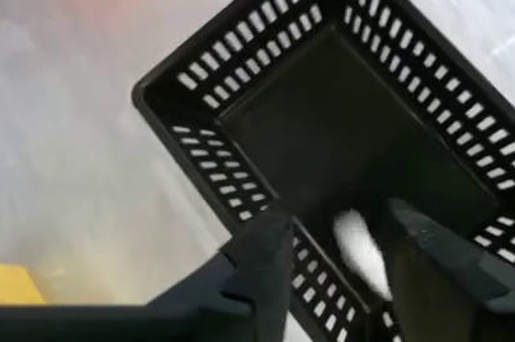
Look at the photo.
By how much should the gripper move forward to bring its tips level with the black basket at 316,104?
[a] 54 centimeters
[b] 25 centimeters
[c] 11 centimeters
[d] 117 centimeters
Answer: c
